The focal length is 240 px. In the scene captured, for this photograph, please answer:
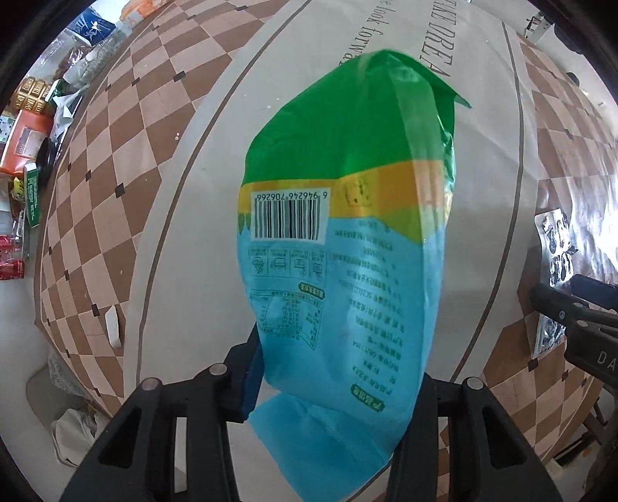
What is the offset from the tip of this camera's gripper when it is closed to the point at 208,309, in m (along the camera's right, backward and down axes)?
(-0.095, -0.072, 0.008)

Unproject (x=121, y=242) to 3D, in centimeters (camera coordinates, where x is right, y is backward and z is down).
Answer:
(-71.4, -67.8, -7.9)

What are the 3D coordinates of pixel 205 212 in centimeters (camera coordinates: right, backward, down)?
(-9.8, -20.1, -4.7)

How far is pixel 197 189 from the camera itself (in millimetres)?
201

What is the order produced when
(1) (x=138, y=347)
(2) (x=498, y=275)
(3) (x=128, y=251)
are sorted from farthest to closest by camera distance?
1. (3) (x=128, y=251)
2. (1) (x=138, y=347)
3. (2) (x=498, y=275)

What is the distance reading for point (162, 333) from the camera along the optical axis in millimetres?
211

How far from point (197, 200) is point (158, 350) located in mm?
169

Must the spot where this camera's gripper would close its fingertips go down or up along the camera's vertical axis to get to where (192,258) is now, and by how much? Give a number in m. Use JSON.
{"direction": "up", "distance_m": 0.039}

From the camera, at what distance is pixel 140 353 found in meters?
0.215

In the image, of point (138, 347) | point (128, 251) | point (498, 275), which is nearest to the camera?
point (498, 275)

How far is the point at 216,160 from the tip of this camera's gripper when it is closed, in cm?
17.4

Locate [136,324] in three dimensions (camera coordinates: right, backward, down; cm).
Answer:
(-20.1, -21.3, 7.0)

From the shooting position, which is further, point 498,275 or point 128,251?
point 128,251

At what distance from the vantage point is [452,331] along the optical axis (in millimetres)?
188

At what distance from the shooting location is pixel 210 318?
203mm

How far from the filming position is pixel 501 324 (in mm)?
181

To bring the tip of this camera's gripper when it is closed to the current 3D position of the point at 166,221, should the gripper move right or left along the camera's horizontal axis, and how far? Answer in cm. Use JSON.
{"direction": "left", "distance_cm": 14.6}

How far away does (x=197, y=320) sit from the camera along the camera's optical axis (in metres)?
0.205

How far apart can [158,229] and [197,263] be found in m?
0.062

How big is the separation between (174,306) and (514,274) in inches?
13.80

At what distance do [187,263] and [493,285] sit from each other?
29.8 cm

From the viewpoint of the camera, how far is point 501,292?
0.597 ft

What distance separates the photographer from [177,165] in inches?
7.89

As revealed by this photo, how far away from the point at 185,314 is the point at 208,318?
28mm

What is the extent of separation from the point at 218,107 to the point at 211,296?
193mm
